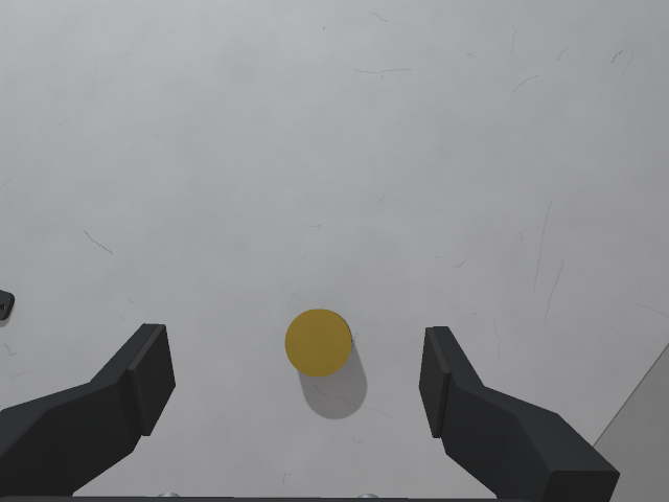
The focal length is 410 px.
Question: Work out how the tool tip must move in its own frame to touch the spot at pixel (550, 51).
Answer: Move the gripper 15.3 cm right, 9.7 cm up and 18.8 cm forward.

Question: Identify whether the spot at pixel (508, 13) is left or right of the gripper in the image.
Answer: Easy: right.

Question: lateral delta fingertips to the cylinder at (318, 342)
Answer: Close to 0.3 cm right.

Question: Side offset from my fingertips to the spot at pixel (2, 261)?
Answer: Close to 20.3 cm left.

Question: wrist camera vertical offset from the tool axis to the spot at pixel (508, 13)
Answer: It's 12.2 cm up.

